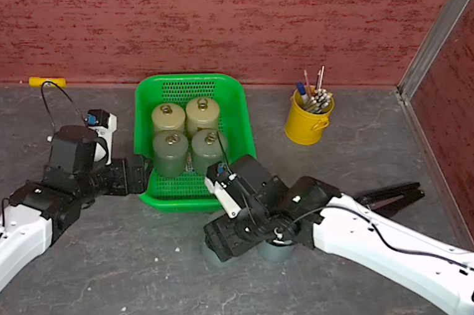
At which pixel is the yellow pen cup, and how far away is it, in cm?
(302, 126), 106.1 cm
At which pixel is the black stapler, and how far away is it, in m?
(401, 195), 0.998 m
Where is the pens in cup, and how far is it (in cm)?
(317, 100), 97.6 cm
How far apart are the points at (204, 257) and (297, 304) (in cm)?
20.1
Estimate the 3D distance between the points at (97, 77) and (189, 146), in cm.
40.1
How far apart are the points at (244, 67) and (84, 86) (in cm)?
44.6
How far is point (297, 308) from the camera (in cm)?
86.5
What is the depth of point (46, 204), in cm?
60.0
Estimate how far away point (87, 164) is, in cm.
66.8
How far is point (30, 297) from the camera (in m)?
0.88
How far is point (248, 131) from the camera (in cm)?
101.4
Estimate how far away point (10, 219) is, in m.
0.56
